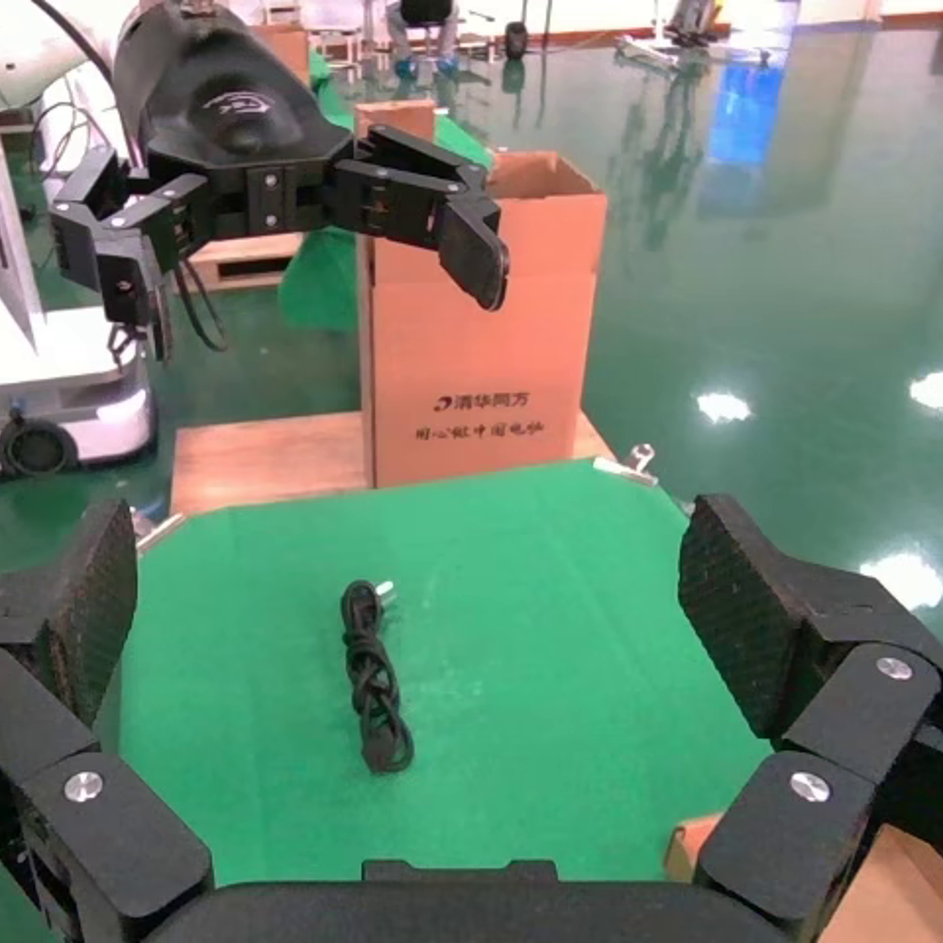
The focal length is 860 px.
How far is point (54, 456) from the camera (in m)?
2.28
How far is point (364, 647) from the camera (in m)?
0.77
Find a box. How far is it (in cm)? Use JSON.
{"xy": [472, 372], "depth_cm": 161.8}
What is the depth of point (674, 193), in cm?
366.4
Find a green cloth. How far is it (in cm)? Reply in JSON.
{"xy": [588, 745], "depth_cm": 68.0}
